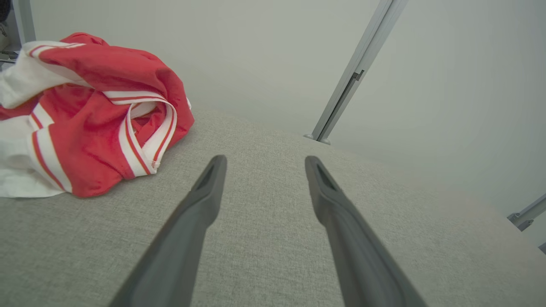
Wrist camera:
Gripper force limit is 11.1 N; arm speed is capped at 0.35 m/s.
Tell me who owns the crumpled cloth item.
Can't tell from the photo.
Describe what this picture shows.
A crumpled red and white striped garment lies on a grey surface by a pale wall, with two dark gripper fingers reaching in from the bottom.
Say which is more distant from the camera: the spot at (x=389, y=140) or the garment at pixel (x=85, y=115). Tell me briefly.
The spot at (x=389, y=140) sits farther back.
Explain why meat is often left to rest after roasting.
Resting helps the meat hold on to its juices when it is cut.
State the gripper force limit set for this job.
11.1 N
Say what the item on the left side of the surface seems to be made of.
Fabric.
